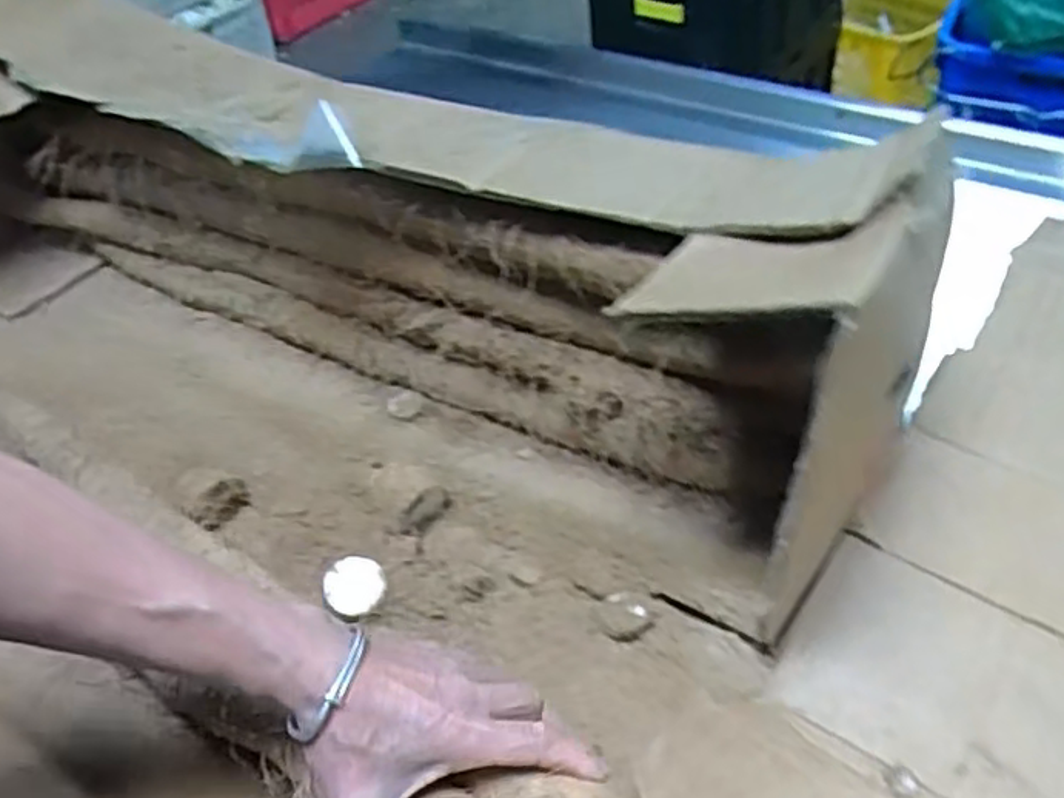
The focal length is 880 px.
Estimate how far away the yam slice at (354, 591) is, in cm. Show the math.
Edges: (322, 587), (387, 587)
Real span ≈ 4.4 cm
Apparent span = 387 - 322 = 65 px
Depth = focal length · real span / apparent span = 880 · 4.4 / 65 = 59.6 cm
